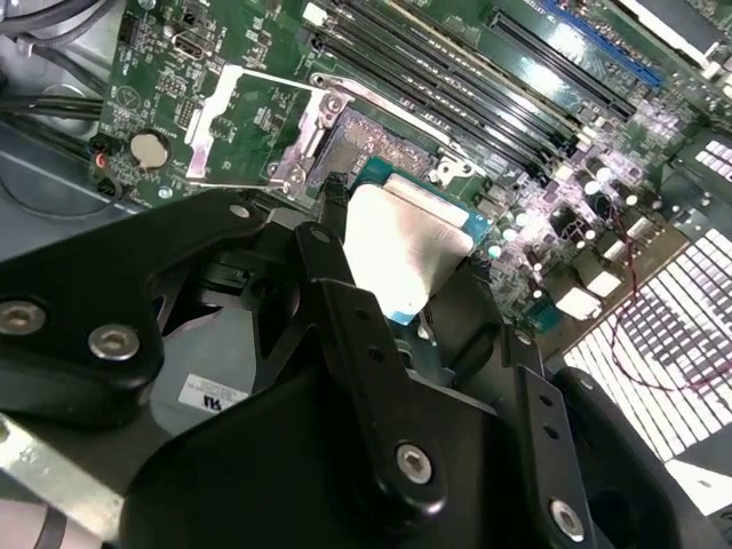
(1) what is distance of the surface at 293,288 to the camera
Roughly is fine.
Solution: About 10 cm.
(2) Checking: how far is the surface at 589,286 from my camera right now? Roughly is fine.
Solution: About 27 cm.
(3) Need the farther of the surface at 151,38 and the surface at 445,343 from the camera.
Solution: The surface at 151,38.
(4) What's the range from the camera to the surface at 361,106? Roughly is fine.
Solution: About 24 cm.
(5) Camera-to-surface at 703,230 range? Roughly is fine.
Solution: About 24 cm.
